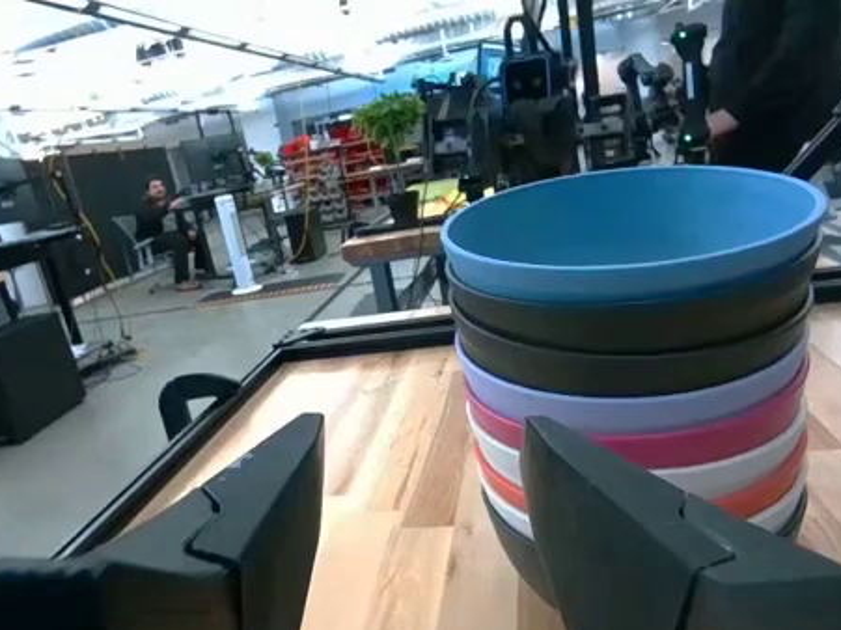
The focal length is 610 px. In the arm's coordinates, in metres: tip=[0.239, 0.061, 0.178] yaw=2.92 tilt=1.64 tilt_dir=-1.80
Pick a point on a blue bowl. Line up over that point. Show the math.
Blue bowl: pixel (633, 228)
Spot straight below the gripper: below the image
Gap right in the image ~ 0.122 m
Gap up in the image ~ 0.221 m
Image right, in the arm's axes = (cos(yaw), sin(yaw)) = (cos(2.92), sin(2.92)) = (-0.976, 0.220)
Image up, in the arm's axes = (-sin(yaw), cos(yaw)) = (-0.220, -0.976)
Move = gap right * image right + gap up * image up = 0.122 * (-0.976, 0.220) + 0.221 * (-0.220, -0.976) = (-0.168, -0.189) m
New position = tip + move = (0.239, 0.061) + (-0.168, -0.189) = (0.071, -0.128) m
Length of the move = sqrt((-0.168)**2 + (-0.189)**2) = 0.253 m
Lined up before the move (within 0.02 m)? 0.253 >= 0.02, so no
